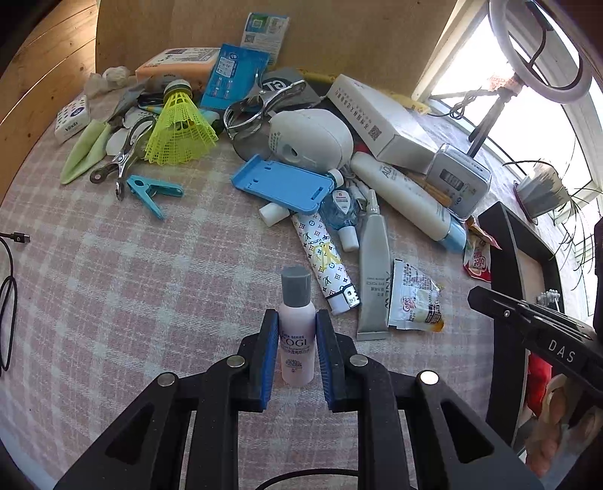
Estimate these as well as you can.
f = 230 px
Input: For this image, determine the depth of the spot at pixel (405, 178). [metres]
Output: 0.192 metres
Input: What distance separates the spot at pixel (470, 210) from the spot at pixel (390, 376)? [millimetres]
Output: 223 millimetres
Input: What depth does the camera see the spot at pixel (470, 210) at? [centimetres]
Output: 19.9 centimetres
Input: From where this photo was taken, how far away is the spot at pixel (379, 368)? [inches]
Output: 2.8 inches
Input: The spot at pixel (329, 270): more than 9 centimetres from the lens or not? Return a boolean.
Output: True
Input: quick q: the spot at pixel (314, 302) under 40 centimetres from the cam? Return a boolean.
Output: True
